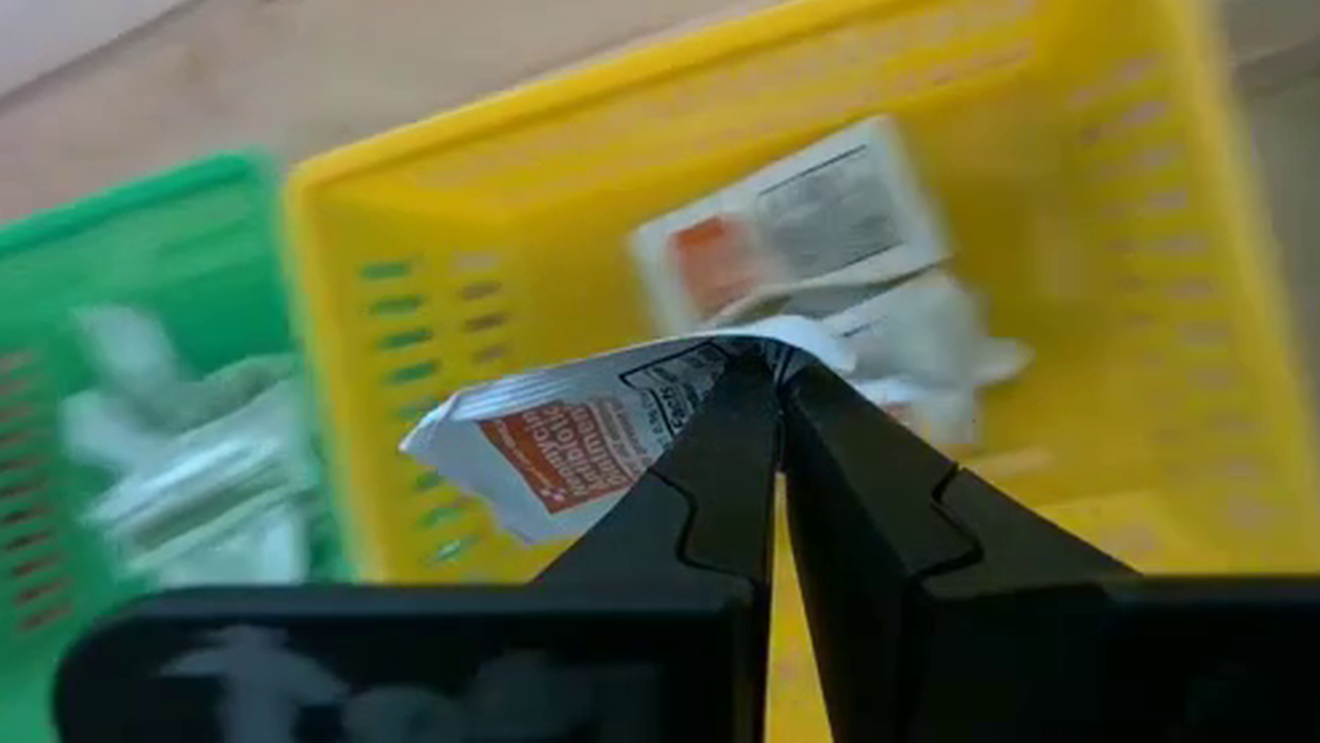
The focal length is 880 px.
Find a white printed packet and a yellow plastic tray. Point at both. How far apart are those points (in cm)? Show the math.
White printed packet: pixel (827, 223), depth ≈ 18.2 cm
Yellow plastic tray: pixel (1027, 46), depth ≈ 15.9 cm
Offset in the image plane ≈ 4.6 cm
Depth offset = 18.2 − 15.9 = 2.3 cm
Straight-line distance = √(offset in the image plane² + depth offset²) = √(4.6² + 2.3²) = 5.1 cm
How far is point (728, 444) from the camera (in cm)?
8.1
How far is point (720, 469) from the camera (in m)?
0.076
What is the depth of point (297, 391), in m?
0.211
